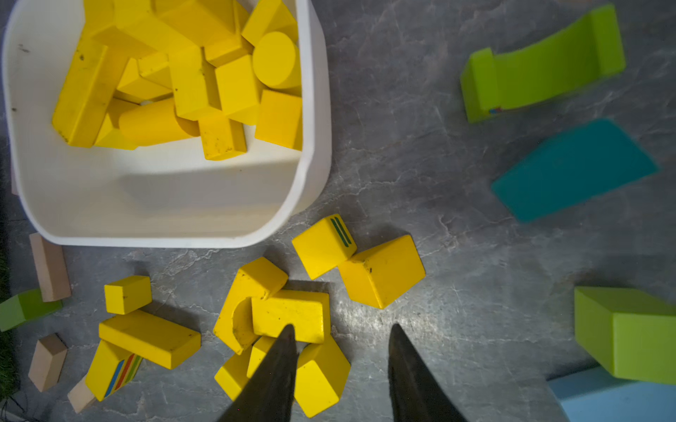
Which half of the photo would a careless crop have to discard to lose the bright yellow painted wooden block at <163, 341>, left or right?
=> left
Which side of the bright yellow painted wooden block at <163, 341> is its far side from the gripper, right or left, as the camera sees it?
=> left
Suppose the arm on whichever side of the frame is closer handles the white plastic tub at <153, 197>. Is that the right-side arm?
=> no
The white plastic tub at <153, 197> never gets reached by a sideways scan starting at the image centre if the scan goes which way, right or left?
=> right
